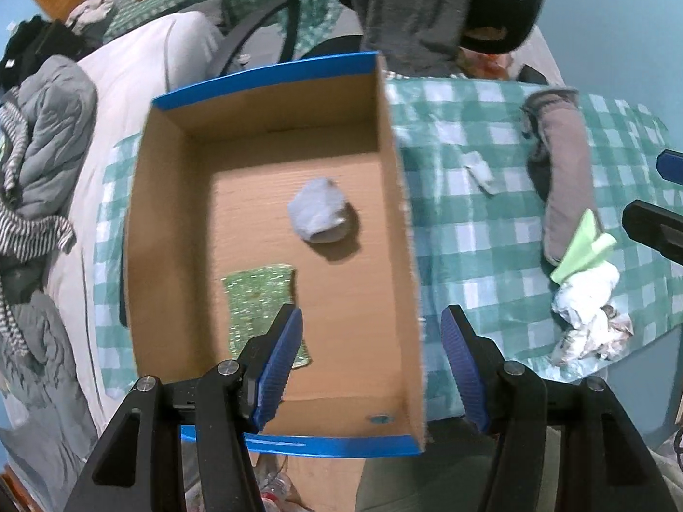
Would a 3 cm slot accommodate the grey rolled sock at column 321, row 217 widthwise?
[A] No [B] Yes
[A]
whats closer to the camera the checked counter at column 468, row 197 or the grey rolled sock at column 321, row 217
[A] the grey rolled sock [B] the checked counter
[A]
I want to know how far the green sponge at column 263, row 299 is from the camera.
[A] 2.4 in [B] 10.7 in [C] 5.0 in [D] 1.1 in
[B]
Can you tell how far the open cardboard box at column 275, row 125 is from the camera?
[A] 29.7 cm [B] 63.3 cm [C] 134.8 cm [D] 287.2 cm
[A]
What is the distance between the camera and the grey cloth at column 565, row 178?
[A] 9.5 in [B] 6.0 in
[A]
